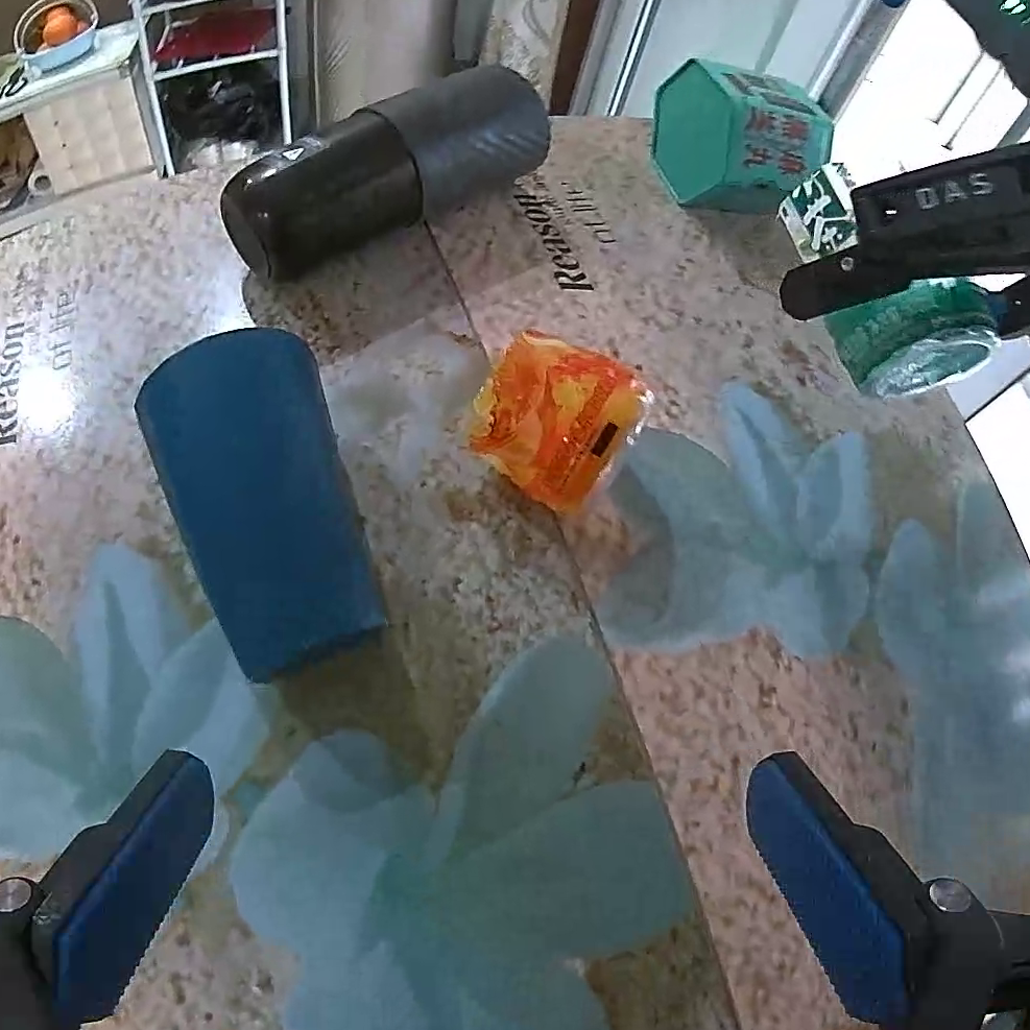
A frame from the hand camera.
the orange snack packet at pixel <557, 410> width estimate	2 inches.
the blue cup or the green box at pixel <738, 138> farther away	The green box.
